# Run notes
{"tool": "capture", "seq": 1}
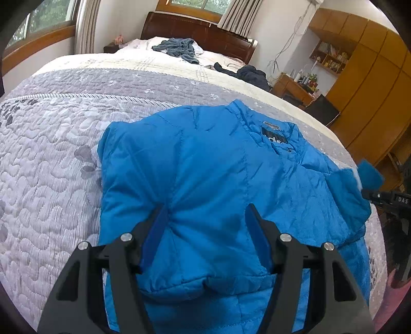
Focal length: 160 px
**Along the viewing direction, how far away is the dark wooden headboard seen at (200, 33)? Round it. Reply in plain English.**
The distance from the camera to the dark wooden headboard seen at (200, 33) is 170 centimetres.

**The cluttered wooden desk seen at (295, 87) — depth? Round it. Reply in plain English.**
From where the picture was taken, the cluttered wooden desk seen at (295, 87) is about 197 centimetres away.

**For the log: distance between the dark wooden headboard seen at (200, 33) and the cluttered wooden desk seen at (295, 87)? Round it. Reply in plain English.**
The direct distance between the dark wooden headboard seen at (200, 33) and the cluttered wooden desk seen at (295, 87) works out to 168 centimetres.

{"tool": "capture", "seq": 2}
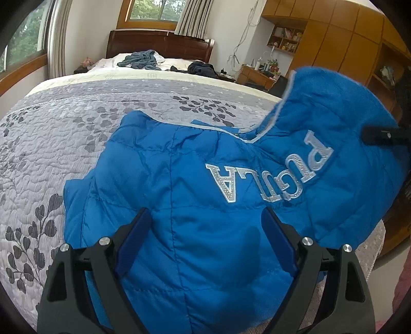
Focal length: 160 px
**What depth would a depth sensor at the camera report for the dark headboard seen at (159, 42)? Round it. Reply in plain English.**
Measured from the camera, the dark headboard seen at (159, 42) is 183 centimetres away.

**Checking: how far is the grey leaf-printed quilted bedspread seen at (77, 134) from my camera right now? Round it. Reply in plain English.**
The range from the camera to the grey leaf-printed quilted bedspread seen at (77, 134) is 23 centimetres.

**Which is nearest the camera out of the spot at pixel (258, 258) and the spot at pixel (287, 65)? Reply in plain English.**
In the comparison between the spot at pixel (258, 258) and the spot at pixel (287, 65), the closer to the camera is the spot at pixel (258, 258).

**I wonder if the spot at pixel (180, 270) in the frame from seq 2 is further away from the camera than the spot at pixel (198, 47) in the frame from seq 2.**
No

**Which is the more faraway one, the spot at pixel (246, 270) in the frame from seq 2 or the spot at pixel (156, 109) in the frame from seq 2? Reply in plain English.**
Of the two, the spot at pixel (246, 270) in the frame from seq 2 and the spot at pixel (156, 109) in the frame from seq 2, the farther is the spot at pixel (156, 109) in the frame from seq 2.

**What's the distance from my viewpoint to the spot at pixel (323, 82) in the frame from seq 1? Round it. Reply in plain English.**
The distance from the camera to the spot at pixel (323, 82) in the frame from seq 1 is 193 centimetres.

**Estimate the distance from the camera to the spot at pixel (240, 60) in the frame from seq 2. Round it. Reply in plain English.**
Seen from the camera, the spot at pixel (240, 60) in the frame from seq 2 lies at a depth of 247 centimetres.

